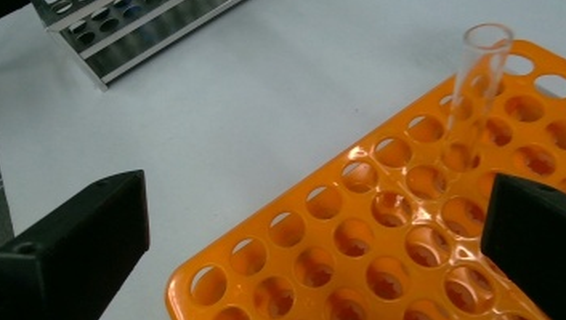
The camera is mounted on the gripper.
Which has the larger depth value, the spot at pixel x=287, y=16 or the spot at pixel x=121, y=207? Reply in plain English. From the camera's viewpoint, the farther of the spot at pixel x=287, y=16 and the spot at pixel x=121, y=207 is the spot at pixel x=287, y=16.
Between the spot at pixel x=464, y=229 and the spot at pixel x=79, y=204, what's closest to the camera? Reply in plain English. Of the spot at pixel x=464, y=229 and the spot at pixel x=79, y=204, the one in front from the camera's view is the spot at pixel x=79, y=204.
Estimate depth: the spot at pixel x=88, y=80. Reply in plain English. The camera is separated from the spot at pixel x=88, y=80 by 33 cm.
